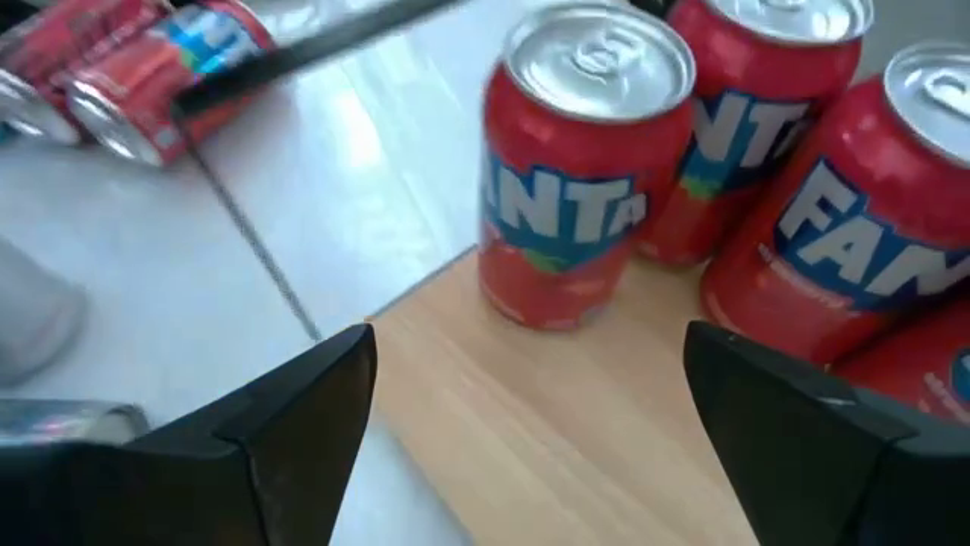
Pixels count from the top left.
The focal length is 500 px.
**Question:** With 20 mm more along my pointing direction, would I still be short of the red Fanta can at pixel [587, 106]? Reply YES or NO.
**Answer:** YES.

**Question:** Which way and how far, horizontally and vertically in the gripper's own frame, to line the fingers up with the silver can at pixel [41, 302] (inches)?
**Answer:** 8.8 in left / 1.6 in down.

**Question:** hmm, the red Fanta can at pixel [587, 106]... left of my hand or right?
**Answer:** Right.

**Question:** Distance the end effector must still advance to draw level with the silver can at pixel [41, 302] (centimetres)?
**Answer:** 11.9 cm.

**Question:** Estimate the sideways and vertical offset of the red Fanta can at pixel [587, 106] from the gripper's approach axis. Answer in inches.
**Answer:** 0.7 in right / 2.0 in up.

